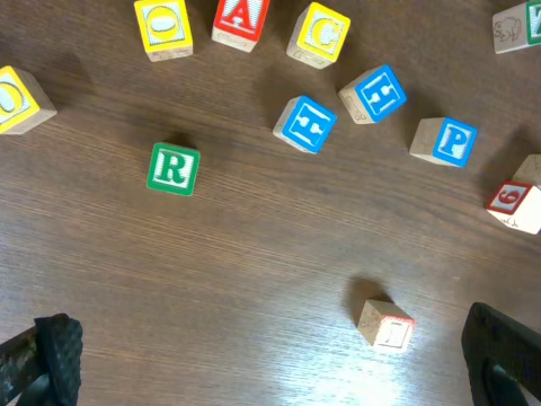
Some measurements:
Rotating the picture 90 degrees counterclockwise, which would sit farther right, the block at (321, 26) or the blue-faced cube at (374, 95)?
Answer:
The blue-faced cube.
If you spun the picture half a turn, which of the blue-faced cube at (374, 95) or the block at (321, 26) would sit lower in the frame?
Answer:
The block.
